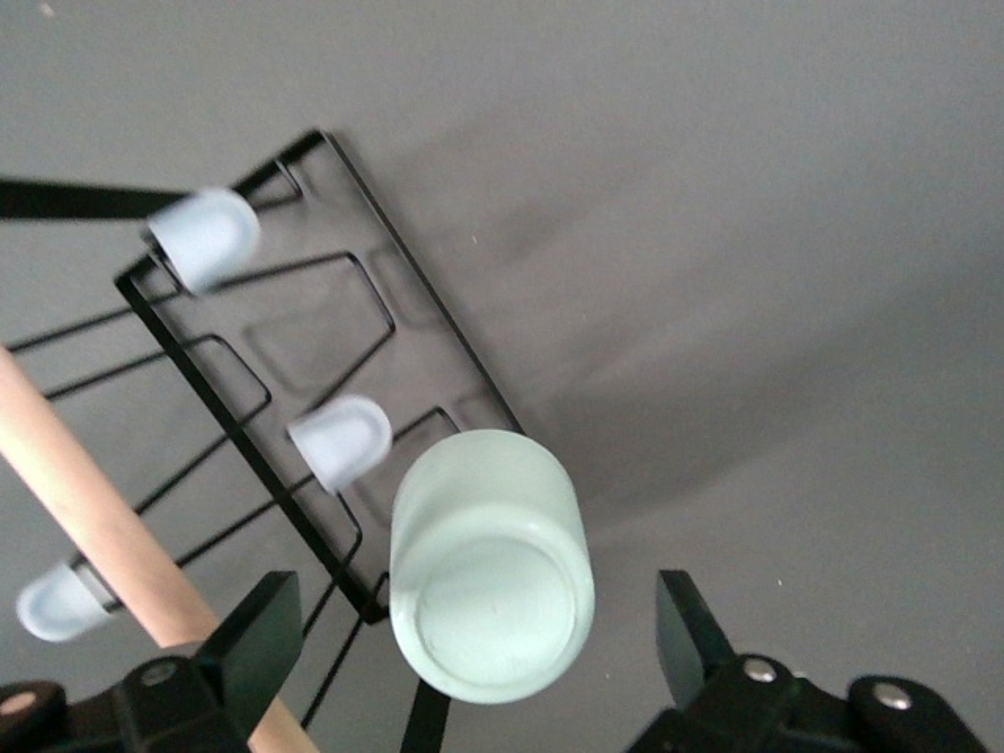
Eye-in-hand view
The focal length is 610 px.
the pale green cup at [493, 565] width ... 5.5 cm
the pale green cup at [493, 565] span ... 8.9 cm
